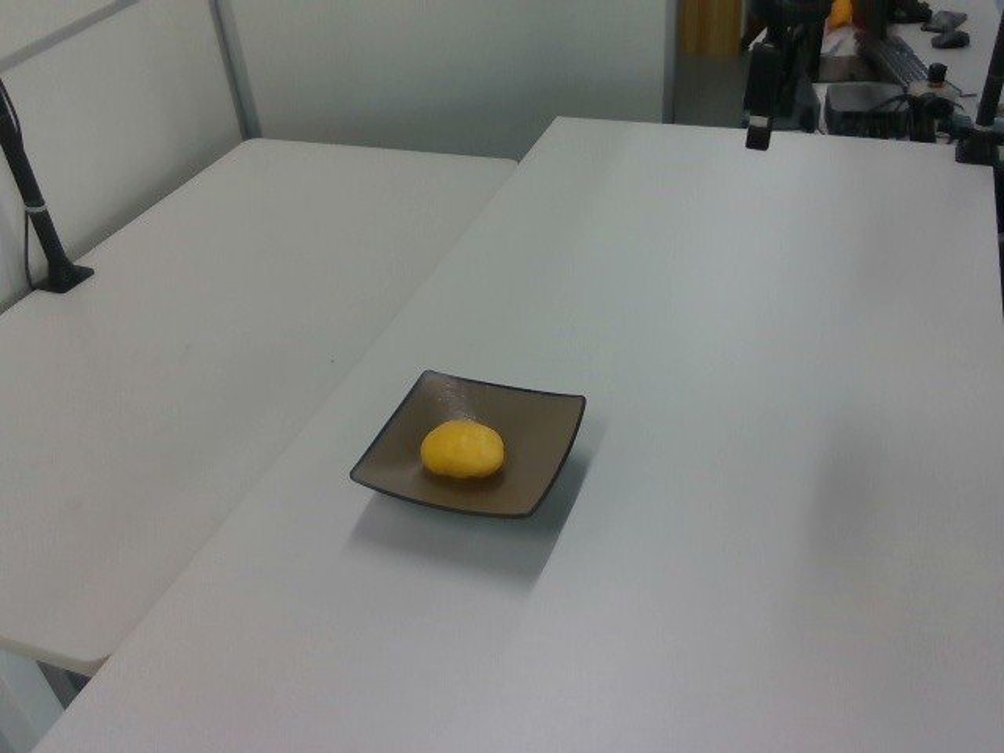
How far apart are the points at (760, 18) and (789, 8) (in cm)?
2.9
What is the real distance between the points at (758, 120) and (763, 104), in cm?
2.6
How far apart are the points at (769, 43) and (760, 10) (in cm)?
3.0
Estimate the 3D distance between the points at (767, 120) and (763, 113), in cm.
2.6
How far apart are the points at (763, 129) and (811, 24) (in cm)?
10.0
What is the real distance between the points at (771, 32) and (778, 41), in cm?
1.1
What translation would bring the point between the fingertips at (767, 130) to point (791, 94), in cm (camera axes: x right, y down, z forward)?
2.8, -4.0, 1.3
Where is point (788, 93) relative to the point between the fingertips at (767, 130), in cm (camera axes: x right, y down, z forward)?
2.5, -4.2, 1.3
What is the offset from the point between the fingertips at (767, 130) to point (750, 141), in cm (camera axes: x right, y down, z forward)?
-2.9, 2.2, -4.4
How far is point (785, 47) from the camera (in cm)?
87.6
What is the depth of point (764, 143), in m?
0.922
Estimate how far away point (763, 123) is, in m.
0.904
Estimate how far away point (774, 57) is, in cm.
85.5
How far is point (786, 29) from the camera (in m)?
0.867
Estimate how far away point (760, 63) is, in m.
0.863
